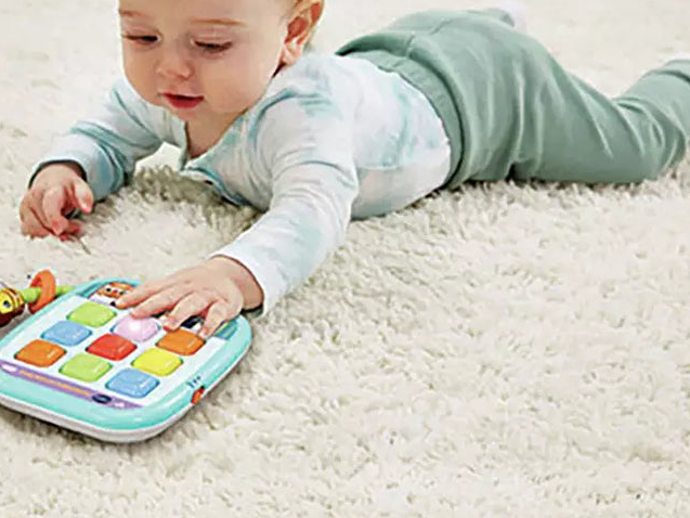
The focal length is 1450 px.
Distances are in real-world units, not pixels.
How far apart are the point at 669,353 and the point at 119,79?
624mm

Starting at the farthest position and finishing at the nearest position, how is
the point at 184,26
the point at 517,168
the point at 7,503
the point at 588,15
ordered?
the point at 588,15 > the point at 517,168 > the point at 184,26 > the point at 7,503

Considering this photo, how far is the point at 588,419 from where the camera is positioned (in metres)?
0.92

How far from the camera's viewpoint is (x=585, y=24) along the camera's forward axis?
5.41 ft

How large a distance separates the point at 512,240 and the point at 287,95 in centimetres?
21

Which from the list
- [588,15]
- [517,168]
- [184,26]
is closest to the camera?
[184,26]

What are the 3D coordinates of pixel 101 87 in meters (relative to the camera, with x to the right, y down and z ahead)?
(-0.24, -0.17, 1.39)

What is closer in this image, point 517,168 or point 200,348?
point 200,348

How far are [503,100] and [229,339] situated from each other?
38 centimetres

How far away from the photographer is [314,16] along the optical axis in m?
1.07

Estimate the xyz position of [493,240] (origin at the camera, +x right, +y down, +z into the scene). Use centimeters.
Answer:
(11, -1, 113)

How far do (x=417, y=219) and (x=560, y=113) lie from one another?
162 mm

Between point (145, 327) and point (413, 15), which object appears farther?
point (413, 15)

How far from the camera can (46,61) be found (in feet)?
4.72

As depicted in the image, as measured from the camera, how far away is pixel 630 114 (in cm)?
126

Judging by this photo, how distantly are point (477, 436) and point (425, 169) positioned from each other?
1.03 feet

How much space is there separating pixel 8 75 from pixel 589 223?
1.94ft

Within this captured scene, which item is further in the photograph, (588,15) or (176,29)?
(588,15)

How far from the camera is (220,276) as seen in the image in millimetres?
962

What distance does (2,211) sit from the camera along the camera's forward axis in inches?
44.5

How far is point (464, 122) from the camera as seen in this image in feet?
3.84

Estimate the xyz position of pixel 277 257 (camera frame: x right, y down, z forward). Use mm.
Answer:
(-46, -1, 987)

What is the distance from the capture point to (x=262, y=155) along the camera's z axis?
1.08m
